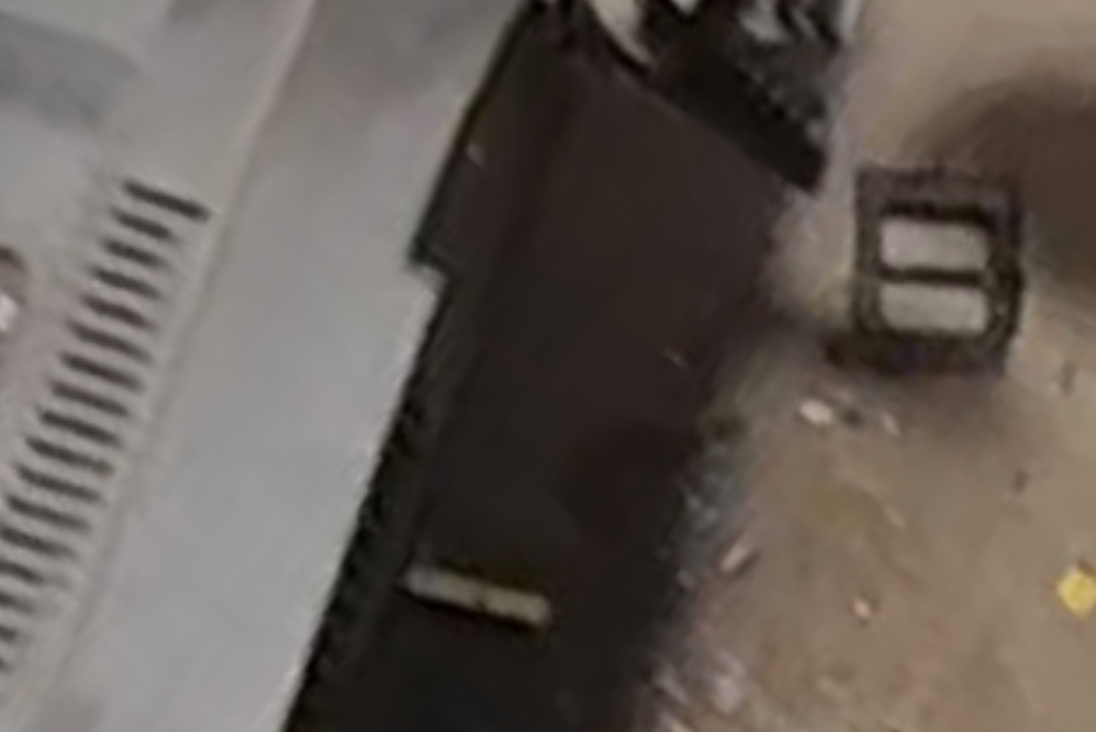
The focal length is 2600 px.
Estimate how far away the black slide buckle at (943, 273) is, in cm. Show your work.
Edges: (931, 169), (931, 380)
Physical size ≈ 6.5 cm
Size in pixels = 380 - 169 = 211 px
Depth = focal length × physical size / size in pixels = 2600 × 6.5 / 211 = 80.1 cm
